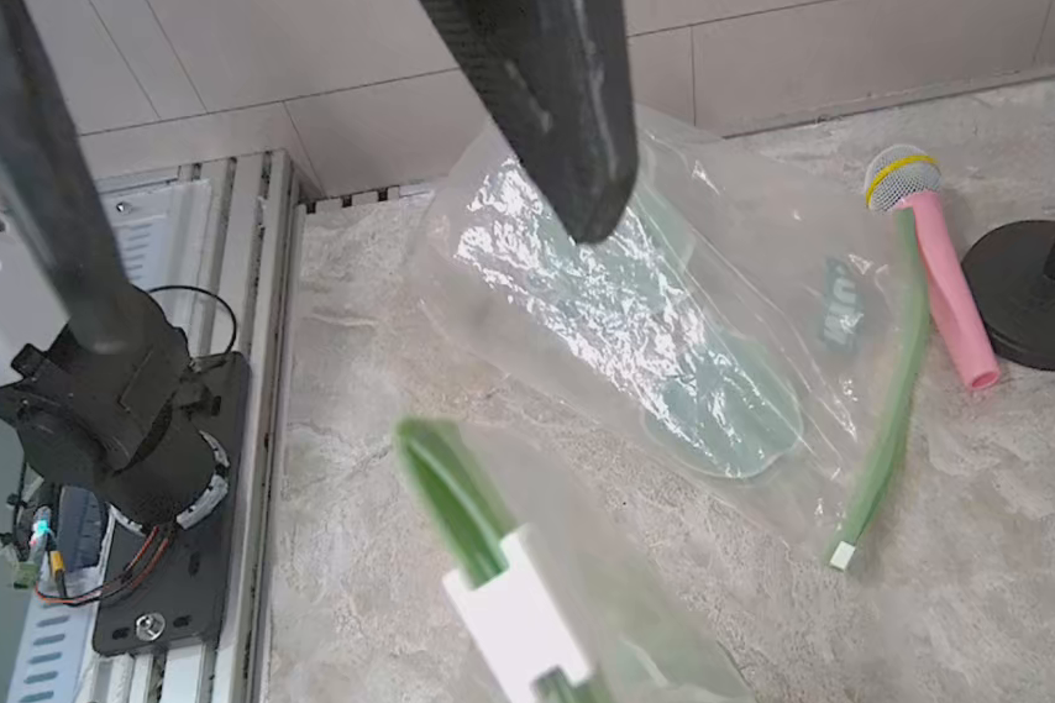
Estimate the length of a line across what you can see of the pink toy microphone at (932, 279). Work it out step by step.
True span ~ 16.7 cm
Endpoints: (891, 148), (965, 385)
Span in pixels = sqrt((965 - 891)**2 + (385 - 148)**2) = 248 px
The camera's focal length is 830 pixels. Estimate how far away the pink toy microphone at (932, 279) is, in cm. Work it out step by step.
Distance = focal length * true span / span in pixels = 830 * 16.7 / 248 = 55.9 cm
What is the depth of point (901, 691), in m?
0.437
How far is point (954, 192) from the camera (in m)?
0.625
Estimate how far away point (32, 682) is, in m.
0.480
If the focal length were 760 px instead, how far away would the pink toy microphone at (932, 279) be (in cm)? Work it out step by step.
Distance = focal length * true span / span in pixels = 760 * 16.7 / 248 = 51.2 cm
